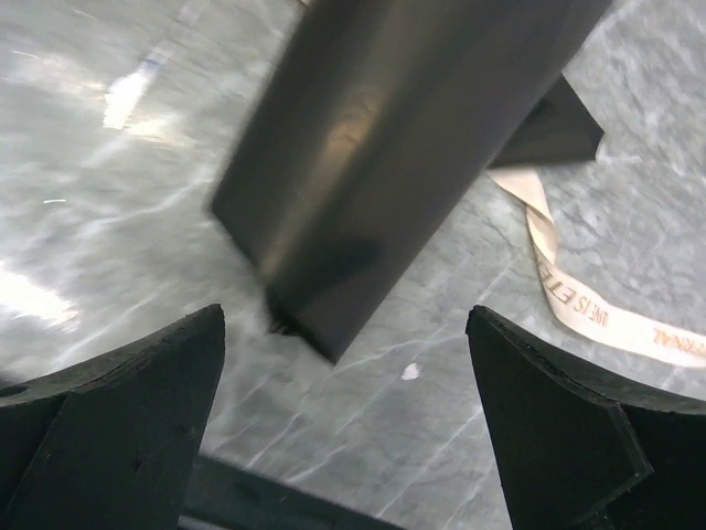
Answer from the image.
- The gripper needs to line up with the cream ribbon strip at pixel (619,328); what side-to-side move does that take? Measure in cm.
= right 17.3
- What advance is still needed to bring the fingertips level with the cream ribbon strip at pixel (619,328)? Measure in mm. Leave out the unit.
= 66
